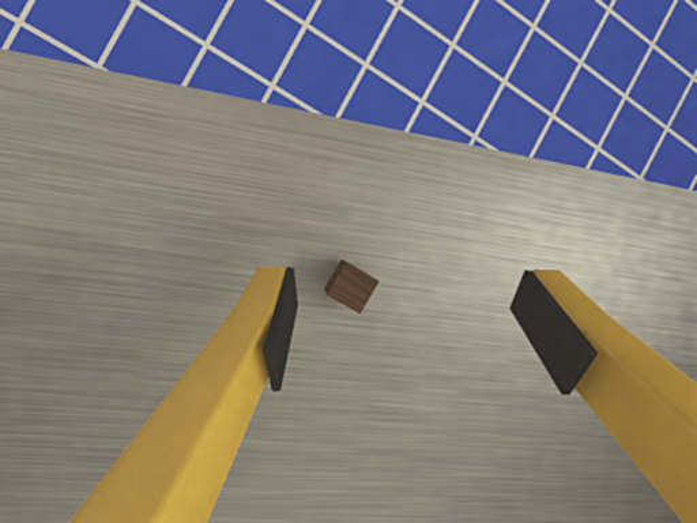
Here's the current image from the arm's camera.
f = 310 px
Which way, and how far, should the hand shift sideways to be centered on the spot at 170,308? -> 5 inches to the left
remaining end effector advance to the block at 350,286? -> 2 inches
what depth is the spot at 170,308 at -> 7 inches
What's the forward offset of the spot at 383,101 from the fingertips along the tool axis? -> 5 inches
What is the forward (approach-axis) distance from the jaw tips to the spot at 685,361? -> 3 inches
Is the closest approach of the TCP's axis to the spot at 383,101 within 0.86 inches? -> no
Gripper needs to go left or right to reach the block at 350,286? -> left
